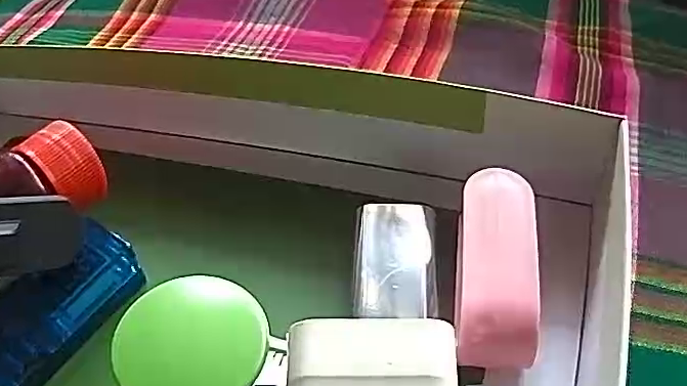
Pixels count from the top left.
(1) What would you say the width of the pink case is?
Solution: Approx. 18 millimetres.
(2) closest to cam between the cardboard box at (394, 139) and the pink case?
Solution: The pink case.
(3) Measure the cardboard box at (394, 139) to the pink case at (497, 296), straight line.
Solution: Approx. 64 millimetres.
